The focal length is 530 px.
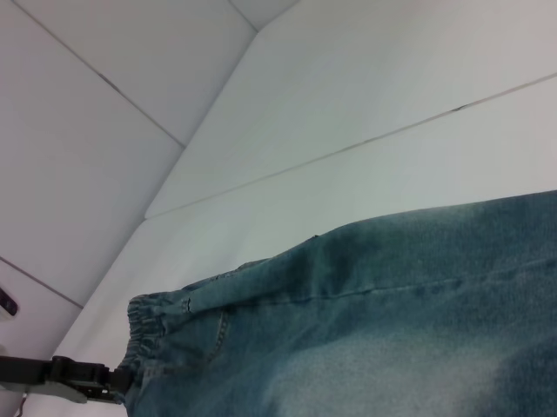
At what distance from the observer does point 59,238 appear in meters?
0.949

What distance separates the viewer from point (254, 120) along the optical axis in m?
0.909

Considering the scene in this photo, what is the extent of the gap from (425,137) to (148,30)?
0.798 metres

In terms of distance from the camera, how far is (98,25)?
3.441ft

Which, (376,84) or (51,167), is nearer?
(376,84)

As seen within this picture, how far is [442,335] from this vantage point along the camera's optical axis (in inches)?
12.92

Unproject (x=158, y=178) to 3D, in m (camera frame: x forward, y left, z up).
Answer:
(1.077, 0.255, 0.066)

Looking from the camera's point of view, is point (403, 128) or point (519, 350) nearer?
point (519, 350)

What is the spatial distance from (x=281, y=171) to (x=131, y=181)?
0.454 metres

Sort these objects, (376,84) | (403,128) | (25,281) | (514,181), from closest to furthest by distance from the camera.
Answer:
(514,181), (403,128), (376,84), (25,281)

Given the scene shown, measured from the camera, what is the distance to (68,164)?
975 mm

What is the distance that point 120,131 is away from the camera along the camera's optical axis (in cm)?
104.3

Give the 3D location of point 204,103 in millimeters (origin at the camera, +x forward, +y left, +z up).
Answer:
(1164, 176, 236)

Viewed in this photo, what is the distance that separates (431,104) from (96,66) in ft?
2.417

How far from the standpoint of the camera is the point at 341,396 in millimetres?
348

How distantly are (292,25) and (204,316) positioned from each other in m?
0.754

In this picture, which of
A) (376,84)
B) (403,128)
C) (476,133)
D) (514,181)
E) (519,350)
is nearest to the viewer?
(519,350)

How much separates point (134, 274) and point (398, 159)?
1.731ft

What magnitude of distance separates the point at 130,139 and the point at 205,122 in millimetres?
166

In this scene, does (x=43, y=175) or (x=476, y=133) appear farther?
(x=43, y=175)

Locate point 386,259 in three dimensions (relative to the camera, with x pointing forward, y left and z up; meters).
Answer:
(0.396, -0.077, -0.037)

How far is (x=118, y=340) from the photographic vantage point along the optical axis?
0.745 meters

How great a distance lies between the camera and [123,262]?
0.952 metres
